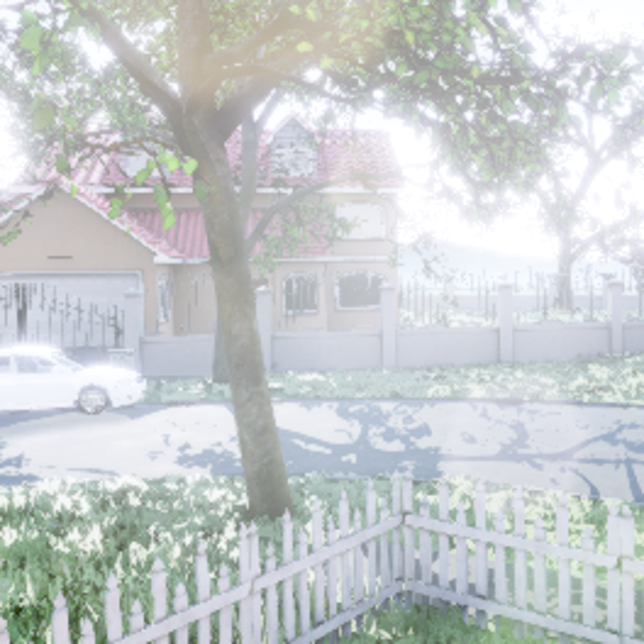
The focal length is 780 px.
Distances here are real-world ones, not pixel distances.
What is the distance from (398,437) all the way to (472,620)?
7.78 m

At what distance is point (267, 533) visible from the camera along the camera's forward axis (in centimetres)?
914

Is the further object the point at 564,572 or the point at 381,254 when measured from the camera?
the point at 381,254

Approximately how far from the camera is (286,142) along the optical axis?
3333 cm

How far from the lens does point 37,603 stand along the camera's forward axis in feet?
25.2

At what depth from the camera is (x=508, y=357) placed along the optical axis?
78.2 feet

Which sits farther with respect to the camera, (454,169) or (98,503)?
(98,503)

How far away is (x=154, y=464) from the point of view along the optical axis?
13.3m

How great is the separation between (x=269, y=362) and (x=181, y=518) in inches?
547

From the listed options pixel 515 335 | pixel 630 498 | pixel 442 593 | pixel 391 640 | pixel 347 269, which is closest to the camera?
pixel 391 640

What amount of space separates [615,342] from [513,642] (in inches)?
782

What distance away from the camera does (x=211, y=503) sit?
33.5 ft

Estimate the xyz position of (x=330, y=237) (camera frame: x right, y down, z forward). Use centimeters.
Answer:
(43, -276, 2563)

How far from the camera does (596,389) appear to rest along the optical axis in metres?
18.2

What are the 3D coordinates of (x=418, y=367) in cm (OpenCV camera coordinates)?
(308, 138, 2389)

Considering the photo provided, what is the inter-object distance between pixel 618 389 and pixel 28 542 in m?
13.7

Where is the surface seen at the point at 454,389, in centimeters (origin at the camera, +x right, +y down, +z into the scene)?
(345, 169, 1949)

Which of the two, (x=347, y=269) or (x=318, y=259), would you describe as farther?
(x=347, y=269)

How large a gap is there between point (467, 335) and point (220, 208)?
628 inches

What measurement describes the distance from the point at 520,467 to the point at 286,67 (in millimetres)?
6829

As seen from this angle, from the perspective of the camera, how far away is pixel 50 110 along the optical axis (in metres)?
3.93

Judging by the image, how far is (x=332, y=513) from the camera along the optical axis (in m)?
9.82

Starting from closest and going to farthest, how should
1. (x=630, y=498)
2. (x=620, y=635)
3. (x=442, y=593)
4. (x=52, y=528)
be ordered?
(x=620, y=635)
(x=442, y=593)
(x=52, y=528)
(x=630, y=498)
